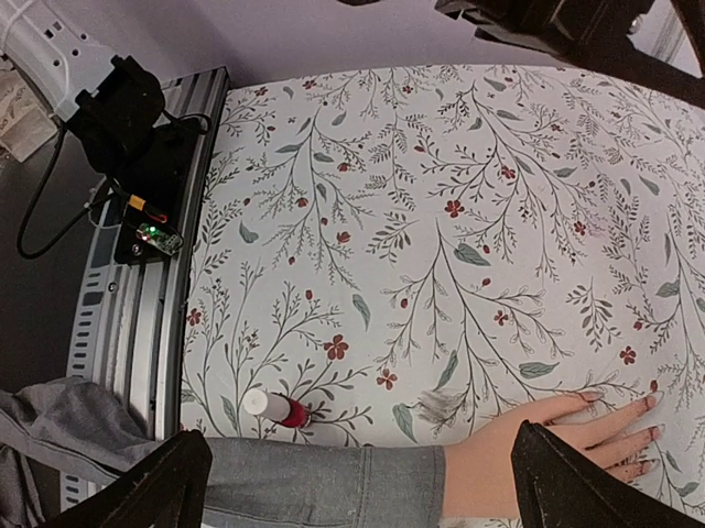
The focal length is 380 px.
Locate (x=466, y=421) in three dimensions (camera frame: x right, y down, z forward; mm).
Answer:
(82, 117, 249)

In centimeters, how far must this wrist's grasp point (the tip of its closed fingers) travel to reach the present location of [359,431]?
17.6

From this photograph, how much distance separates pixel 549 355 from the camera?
0.866ft

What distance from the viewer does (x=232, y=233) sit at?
34.2 cm

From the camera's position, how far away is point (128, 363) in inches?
11.38

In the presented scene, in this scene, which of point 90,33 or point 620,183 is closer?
point 620,183

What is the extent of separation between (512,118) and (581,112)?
103 mm

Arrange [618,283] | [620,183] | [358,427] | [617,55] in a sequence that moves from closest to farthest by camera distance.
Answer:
[617,55], [358,427], [618,283], [620,183]

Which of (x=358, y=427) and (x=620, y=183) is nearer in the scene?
(x=358, y=427)

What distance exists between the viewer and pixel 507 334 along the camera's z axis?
0.276 meters

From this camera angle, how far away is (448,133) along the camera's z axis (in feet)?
1.236

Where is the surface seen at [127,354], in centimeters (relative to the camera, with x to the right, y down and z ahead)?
(-20.7, 8.5, 29.3)

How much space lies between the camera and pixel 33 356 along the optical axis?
0.294m

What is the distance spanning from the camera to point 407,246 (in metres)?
0.319

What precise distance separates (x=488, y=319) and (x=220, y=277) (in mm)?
231

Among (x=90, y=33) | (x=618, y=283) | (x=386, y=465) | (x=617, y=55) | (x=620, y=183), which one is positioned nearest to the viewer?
(x=617, y=55)

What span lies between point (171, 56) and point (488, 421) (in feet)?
1.927

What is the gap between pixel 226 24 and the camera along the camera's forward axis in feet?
1.365

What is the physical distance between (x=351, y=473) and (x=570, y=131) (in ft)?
1.354

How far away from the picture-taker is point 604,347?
10.25 inches

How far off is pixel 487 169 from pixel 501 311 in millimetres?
148

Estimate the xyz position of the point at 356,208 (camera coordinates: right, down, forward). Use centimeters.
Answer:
(0.2, -4.9, 34.2)

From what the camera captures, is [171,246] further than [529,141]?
No

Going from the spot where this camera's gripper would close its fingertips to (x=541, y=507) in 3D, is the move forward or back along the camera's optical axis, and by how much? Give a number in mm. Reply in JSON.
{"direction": "back", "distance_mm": 19}

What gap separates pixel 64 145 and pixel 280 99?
0.367 metres

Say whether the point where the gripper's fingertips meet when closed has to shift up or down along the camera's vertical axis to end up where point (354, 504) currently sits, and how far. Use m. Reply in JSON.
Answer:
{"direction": "down", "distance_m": 0.091}

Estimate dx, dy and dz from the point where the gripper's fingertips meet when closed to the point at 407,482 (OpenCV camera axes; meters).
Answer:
(0.031, 0.080, 0.104)
